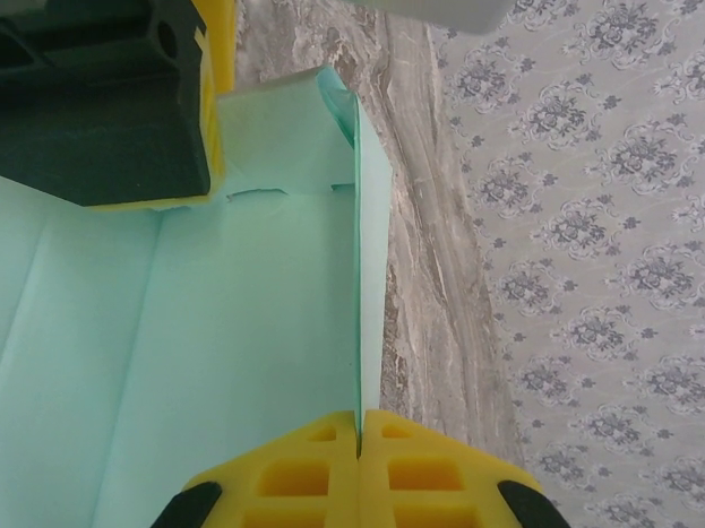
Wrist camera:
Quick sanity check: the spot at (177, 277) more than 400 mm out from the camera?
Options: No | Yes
No

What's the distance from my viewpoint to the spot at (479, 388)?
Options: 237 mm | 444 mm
444 mm

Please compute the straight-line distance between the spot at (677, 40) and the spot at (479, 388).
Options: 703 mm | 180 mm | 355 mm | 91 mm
355 mm

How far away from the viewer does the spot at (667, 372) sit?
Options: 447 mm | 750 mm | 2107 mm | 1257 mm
447 mm

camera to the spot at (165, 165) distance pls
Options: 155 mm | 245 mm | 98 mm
98 mm

